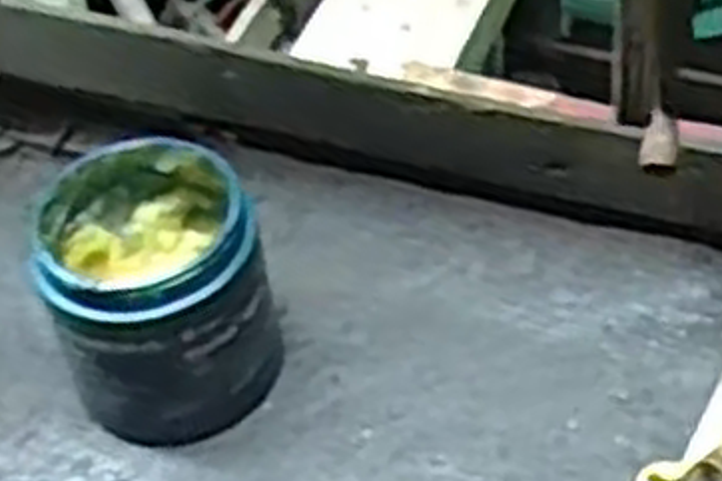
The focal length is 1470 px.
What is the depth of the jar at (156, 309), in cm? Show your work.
Endpoints: (156, 135), (156, 446)
Physical size ≈ 13.5 cm
Size in the image = 446 - 135 = 311 px
Depth = focal length · physical size / size in the image = 1470 · 13.5 / 311 = 63.8 cm
